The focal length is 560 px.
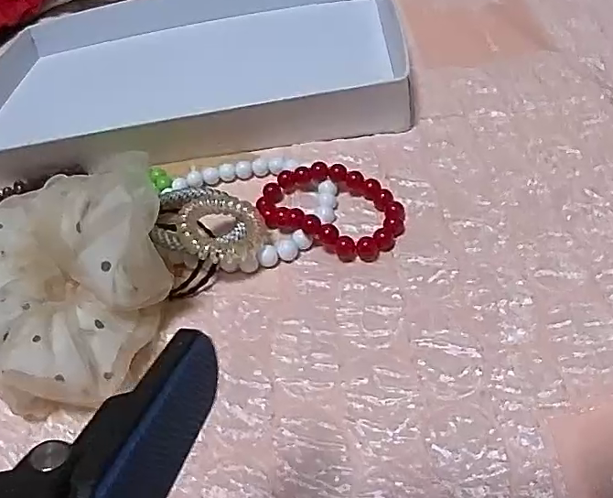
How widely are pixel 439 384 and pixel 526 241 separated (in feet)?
0.267

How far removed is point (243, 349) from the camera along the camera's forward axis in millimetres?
226

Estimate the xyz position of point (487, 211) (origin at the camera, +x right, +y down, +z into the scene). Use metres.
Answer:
(0.084, -0.017, 0.254)

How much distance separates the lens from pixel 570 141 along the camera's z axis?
27.8 cm

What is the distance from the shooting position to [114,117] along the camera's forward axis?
36.7 cm

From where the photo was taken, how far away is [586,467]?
0.163 meters

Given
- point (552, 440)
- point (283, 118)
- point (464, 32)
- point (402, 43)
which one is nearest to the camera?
point (552, 440)

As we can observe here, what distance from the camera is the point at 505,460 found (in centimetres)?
17.2

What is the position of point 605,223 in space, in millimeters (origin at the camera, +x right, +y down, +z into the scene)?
(136, -9, 233)

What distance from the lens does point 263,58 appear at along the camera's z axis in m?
0.392

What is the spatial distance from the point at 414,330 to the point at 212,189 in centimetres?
13.1

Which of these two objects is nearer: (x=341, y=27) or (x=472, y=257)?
(x=472, y=257)

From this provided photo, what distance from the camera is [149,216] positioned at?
0.218m

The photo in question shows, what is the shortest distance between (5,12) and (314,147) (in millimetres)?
401

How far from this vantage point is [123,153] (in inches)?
12.43

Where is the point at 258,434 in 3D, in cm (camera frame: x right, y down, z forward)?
(-1.9, 6.7, 19.8)

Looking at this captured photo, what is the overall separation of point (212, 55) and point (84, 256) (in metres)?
0.243

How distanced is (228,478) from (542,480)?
0.349 ft

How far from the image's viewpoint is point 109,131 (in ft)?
0.998

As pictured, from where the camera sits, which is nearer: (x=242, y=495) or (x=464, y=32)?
(x=242, y=495)

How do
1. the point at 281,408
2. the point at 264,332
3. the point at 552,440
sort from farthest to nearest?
the point at 264,332 > the point at 281,408 > the point at 552,440

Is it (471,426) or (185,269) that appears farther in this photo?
(185,269)

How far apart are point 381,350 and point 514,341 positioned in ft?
0.169
